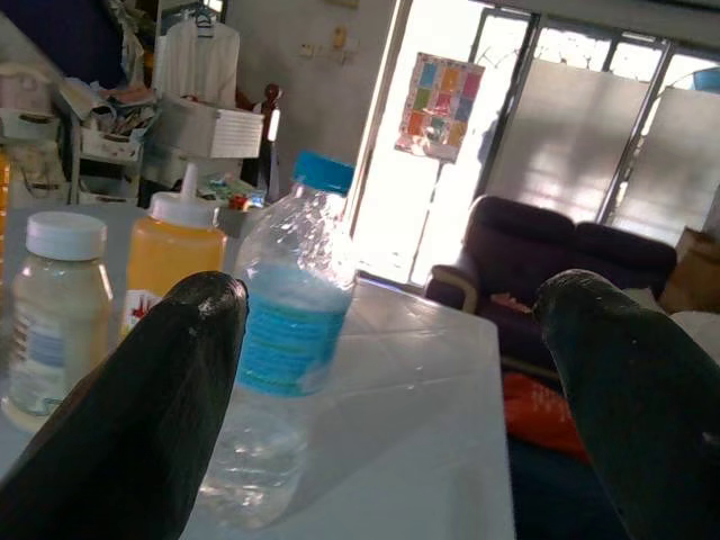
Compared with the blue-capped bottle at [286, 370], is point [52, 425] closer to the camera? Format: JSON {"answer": true}
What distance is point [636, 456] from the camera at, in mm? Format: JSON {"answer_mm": 68}
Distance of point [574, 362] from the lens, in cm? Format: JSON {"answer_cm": 8.5}
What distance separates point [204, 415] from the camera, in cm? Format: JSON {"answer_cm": 7.3}
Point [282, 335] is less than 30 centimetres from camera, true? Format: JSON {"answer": true}
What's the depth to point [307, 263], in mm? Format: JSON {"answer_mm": 213}
